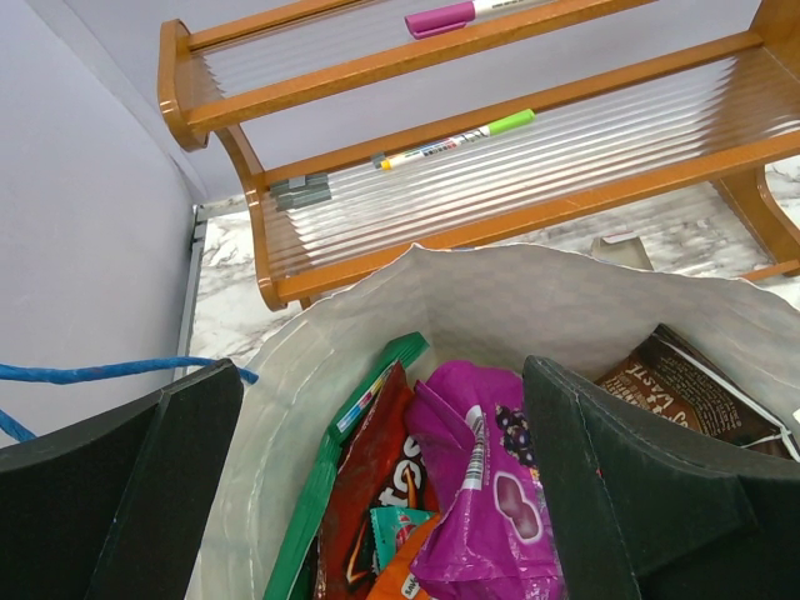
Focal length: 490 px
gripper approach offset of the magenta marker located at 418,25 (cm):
24
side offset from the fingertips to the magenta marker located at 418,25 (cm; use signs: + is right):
+2
